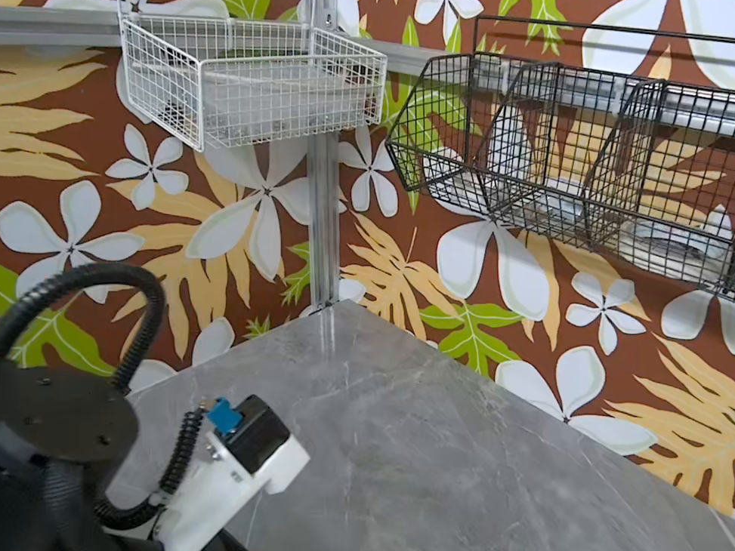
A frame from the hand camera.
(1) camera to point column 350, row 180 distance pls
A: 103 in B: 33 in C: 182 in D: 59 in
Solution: B
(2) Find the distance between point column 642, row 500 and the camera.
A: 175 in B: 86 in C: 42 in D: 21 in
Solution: D
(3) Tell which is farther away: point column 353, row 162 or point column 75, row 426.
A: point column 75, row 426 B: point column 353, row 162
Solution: B
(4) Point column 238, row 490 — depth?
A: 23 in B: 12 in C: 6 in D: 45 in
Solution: B
